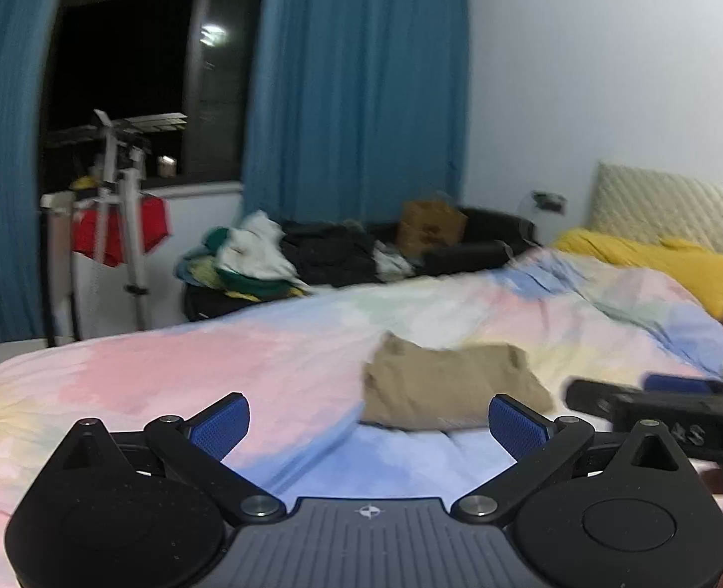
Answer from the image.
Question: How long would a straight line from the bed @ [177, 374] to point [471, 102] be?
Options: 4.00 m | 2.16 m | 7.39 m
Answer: 2.16 m

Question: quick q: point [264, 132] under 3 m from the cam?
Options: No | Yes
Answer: Yes

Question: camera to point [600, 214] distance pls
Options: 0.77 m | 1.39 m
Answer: 1.39 m

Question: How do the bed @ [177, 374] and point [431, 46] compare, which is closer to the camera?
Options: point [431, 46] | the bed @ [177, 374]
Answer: the bed @ [177, 374]

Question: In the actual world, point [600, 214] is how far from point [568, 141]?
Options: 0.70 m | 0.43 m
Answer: 0.43 m

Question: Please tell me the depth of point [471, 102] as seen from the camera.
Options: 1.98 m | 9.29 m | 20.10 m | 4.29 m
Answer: 1.98 m

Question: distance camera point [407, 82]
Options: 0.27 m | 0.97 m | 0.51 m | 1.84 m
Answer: 1.84 m

